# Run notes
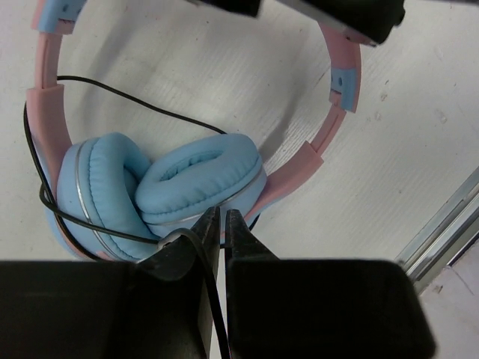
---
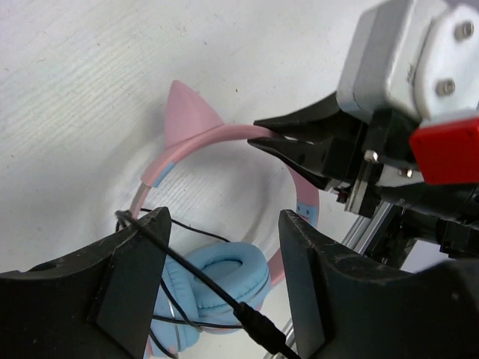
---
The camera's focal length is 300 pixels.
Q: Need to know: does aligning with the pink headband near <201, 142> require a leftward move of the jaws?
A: Yep.
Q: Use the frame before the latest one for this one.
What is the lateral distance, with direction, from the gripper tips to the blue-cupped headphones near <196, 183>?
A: Left: 16 millimeters.
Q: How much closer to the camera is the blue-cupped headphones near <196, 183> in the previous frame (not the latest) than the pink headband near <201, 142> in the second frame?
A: 54 millimeters.
